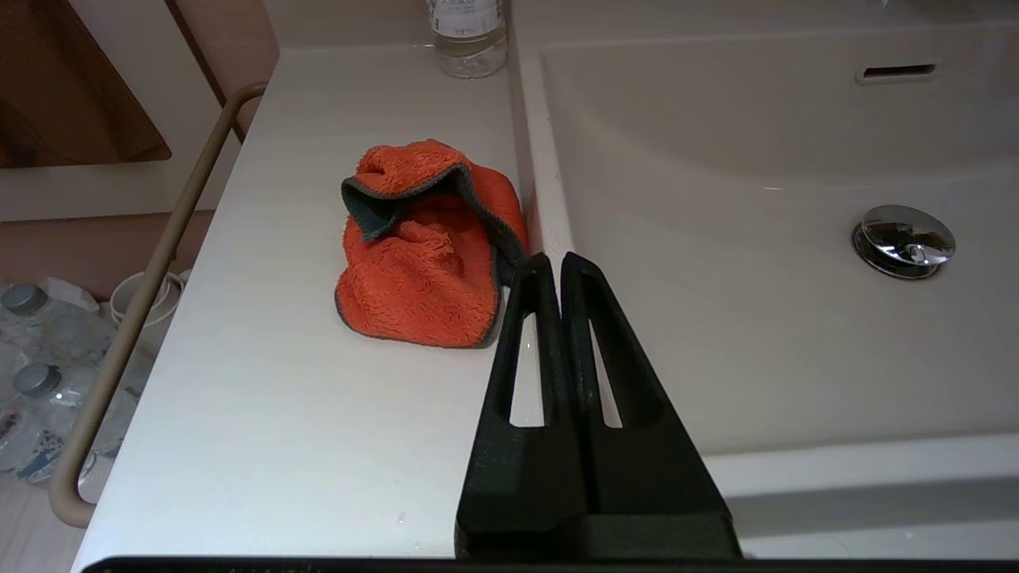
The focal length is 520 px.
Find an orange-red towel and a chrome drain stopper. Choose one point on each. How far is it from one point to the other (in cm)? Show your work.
Orange-red towel: pixel (436, 231), depth: about 28.8 cm
Chrome drain stopper: pixel (903, 241), depth: about 40.2 cm
Gap in the image plane: about 35.2 cm
Depth gap = 40.2 - 28.8 = 11.4 cm
Total distance = sqrt(gap in the image plane^2 + depth gap^2) = sqrt(35.2^2 + 11.4^2) = 37.0 cm
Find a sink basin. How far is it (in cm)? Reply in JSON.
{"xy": [727, 130], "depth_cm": 42.9}
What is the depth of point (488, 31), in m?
0.432
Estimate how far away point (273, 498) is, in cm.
24.1
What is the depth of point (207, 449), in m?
0.256
